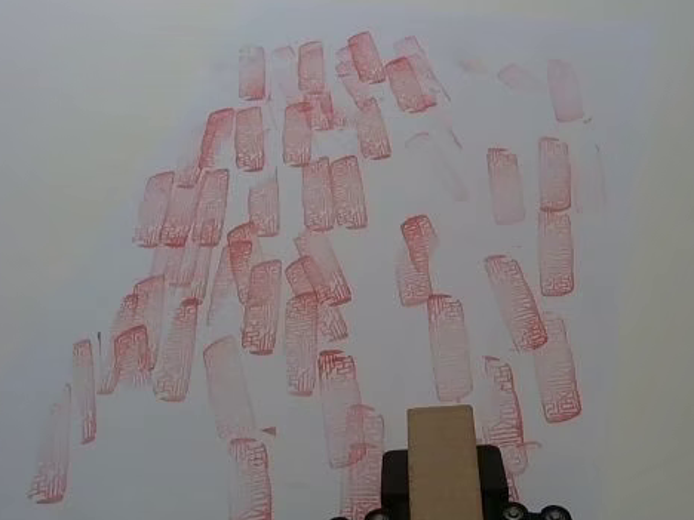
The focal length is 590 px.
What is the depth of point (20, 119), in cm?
24.9
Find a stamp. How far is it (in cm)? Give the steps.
Location: (444, 455)
Edge pixels: (410, 499), (481, 494)
Apparent span = sqrt((481 - 410)^2 + (499 - 494)^2) = 71 px
True span: about 1.8 cm
Distance = focal length * true span / apparent span = 590 * 1.8 / 71 = 15.0 cm
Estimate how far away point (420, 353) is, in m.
0.186
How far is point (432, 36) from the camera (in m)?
0.244
